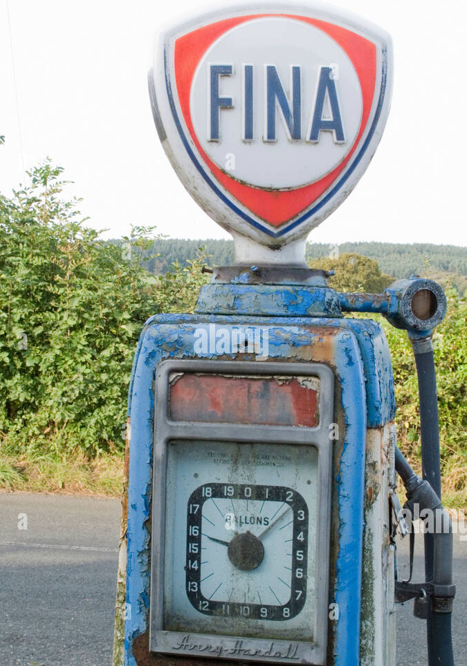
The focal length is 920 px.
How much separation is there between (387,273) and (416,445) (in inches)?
746

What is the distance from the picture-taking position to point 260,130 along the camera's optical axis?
6.22 ft

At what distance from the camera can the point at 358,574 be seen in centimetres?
168

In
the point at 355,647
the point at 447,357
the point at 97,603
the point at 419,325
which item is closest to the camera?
the point at 355,647

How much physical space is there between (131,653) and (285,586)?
34cm

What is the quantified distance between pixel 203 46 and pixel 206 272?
1.55 ft

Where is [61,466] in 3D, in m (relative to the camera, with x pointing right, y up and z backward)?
(-1.49, -1.16, -7.92)

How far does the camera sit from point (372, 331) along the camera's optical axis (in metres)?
1.83

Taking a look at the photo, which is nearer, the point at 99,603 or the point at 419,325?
the point at 419,325

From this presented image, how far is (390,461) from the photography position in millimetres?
1938

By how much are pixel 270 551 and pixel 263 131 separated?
84cm

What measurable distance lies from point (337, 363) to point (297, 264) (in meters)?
0.32

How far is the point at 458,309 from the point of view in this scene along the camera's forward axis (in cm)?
756

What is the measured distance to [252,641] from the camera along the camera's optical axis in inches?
67.3

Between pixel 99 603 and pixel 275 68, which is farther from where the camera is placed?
pixel 99 603

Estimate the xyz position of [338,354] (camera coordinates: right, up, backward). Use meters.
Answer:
(0.20, -0.04, -1.71)

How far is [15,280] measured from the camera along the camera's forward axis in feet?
26.6

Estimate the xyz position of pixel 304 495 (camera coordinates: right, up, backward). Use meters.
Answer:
(0.13, -0.31, -1.72)

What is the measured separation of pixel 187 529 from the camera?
1.75 metres

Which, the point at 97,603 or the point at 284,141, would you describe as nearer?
the point at 284,141

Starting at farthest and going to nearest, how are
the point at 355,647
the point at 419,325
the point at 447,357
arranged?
the point at 447,357
the point at 419,325
the point at 355,647

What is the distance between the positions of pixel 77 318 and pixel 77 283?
1.12 ft

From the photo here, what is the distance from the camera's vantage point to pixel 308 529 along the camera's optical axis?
1709mm
